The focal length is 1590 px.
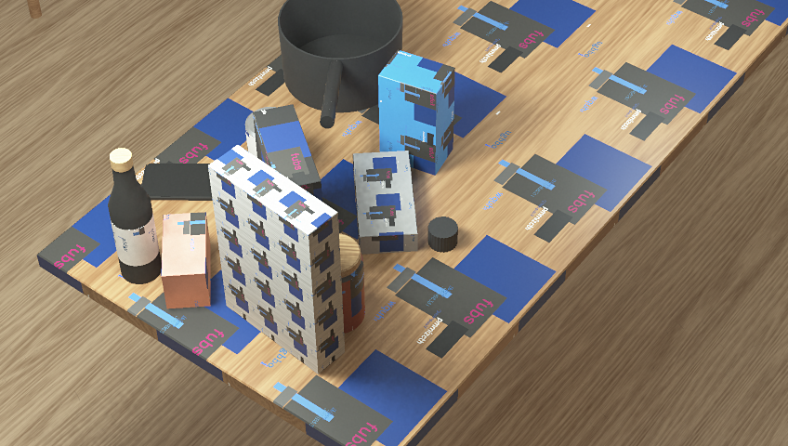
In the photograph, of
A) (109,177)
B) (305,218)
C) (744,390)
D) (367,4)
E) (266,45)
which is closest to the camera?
(305,218)

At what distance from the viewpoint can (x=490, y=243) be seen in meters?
2.358

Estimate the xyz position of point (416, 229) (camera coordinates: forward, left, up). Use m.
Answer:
(2.326, -0.033, -0.010)

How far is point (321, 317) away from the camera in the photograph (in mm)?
2119

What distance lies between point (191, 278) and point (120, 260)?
12.6 cm

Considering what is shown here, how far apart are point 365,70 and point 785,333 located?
116.4 centimetres

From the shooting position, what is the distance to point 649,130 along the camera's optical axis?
252.4cm

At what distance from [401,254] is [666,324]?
1.019 meters

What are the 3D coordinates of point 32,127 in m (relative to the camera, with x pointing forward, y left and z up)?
(3.613, 0.822, 0.216)

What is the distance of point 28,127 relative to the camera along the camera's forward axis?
3613mm

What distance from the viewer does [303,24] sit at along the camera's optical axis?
2639 millimetres

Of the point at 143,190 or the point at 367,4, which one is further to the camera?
the point at 367,4

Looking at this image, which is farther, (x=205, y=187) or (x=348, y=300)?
(x=205, y=187)

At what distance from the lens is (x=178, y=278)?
2.231m

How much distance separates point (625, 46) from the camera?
266.4cm

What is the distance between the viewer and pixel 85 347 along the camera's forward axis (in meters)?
3.171

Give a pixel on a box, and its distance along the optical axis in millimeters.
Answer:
[417, 110], 2376 millimeters

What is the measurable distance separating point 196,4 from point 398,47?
148.4 centimetres
